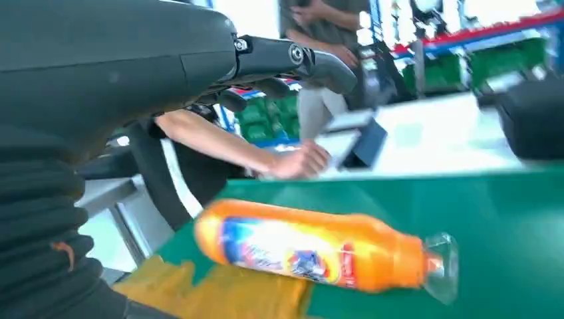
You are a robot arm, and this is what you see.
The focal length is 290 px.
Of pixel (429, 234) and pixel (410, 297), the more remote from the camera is pixel (429, 234).
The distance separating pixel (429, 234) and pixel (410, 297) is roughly 10.8cm.
